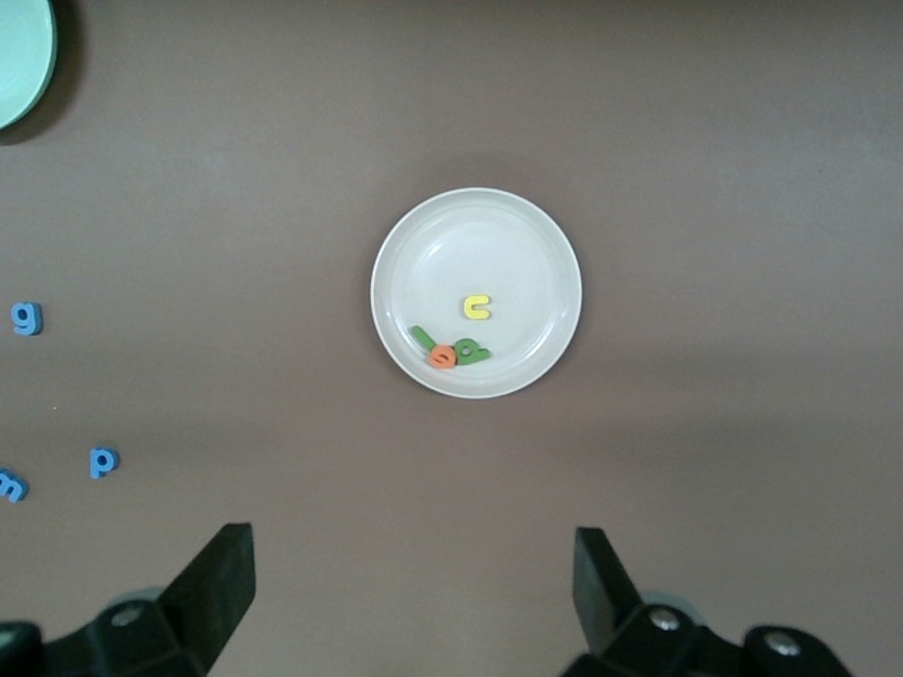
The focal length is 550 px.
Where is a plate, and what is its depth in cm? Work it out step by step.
Pixel: (471, 243)
Opposite edges: (476, 188), (476, 398)
Span in the image = 398 - 188 = 210 px
Physical span: about 19.9 cm
Depth = focal length * physical span / span in the image = 550 * 19.9 / 210 = 52.1 cm
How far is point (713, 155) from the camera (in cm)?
50.8
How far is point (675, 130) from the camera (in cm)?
50.5
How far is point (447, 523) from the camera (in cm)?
58.0
